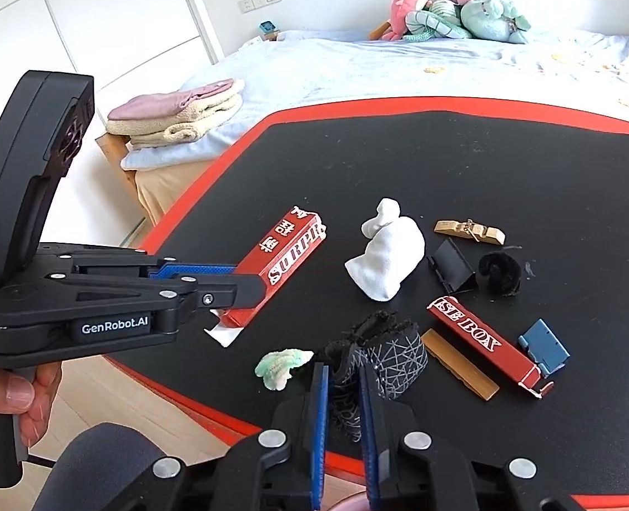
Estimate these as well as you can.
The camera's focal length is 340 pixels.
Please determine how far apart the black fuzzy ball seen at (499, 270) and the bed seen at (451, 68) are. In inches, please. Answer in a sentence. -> A straight line from the black fuzzy ball seen at (499, 270) to the bed seen at (451, 68) would be 32.2 in long.
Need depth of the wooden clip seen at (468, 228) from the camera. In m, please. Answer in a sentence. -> The wooden clip seen at (468, 228) lies at roughly 0.255 m from the camera.
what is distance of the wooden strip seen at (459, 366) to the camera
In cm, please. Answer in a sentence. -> Seen from the camera, the wooden strip seen at (459, 366) lies at a depth of 18.3 cm.
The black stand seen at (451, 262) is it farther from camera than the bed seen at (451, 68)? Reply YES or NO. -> NO
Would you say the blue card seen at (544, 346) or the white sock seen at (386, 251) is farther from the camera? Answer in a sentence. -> Of the pair the blue card seen at (544, 346) and the white sock seen at (386, 251), the one farther out is the white sock.
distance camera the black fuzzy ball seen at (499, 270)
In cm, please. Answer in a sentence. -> Relative to the camera, the black fuzzy ball seen at (499, 270) sits at a depth of 20.9 cm.
